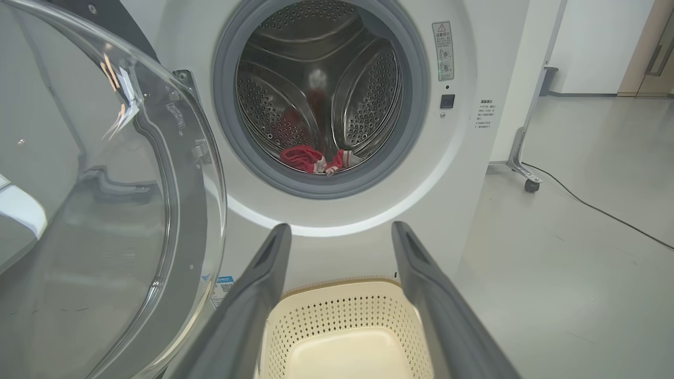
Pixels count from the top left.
* **depth at the spot at pixel 340,269:** 0.509 m
* **closer to viewer the white washing machine seen at 474,173 vs the cream basket seen at 337,316:** the white washing machine
* **closer to viewer the spot at pixel 524,327 vs the spot at pixel 548,138:** the spot at pixel 524,327
* **the cream basket seen at 337,316 distance from the spot at pixel 422,152:** 0.342 m
* **line length the white washing machine seen at 474,173 to the spot at pixel 562,321:** 0.406 m
* **viewer distance to the spot at pixel 422,152:** 0.416 m
* **the spot at pixel 610,188 range from camera:** 1.000 m
